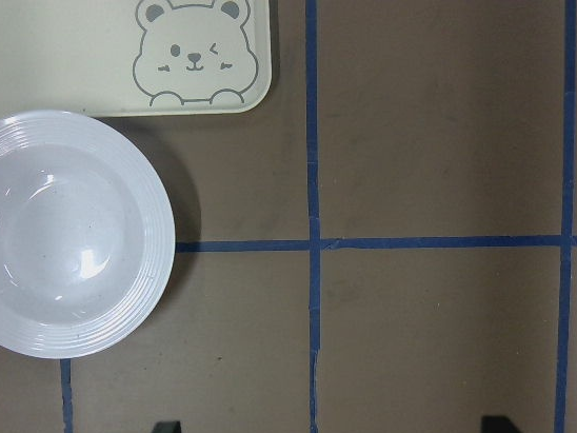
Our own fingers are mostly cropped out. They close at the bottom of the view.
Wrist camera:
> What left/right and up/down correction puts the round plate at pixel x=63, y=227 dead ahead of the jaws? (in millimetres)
Left: 230 millimeters and up: 48 millimeters
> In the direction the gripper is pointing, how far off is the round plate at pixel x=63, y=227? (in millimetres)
312 millimeters
